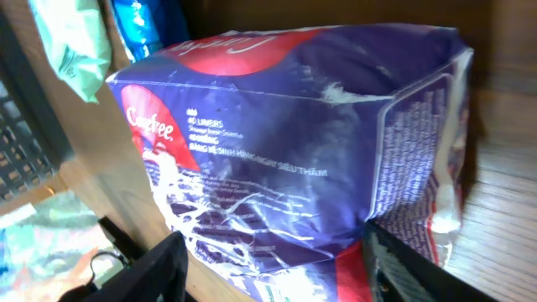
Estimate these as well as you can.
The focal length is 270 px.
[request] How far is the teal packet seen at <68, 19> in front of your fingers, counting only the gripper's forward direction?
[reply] 5.4 in
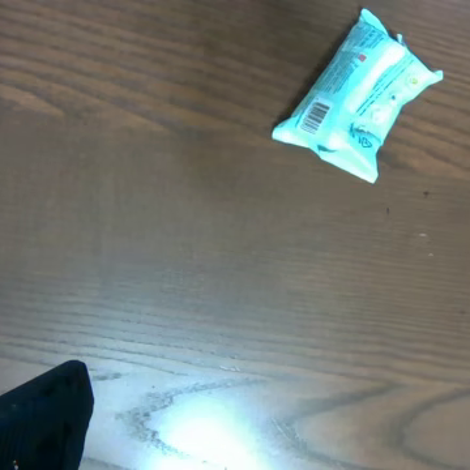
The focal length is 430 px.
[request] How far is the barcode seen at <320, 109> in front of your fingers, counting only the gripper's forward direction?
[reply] 9.7 in
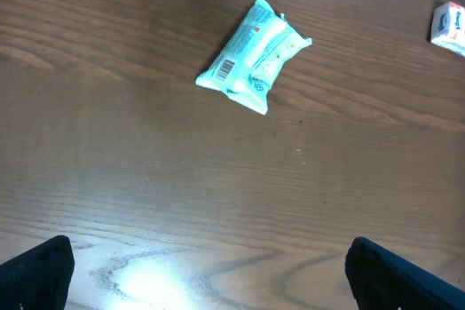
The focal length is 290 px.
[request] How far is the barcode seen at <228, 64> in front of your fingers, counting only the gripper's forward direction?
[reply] 9.7 in
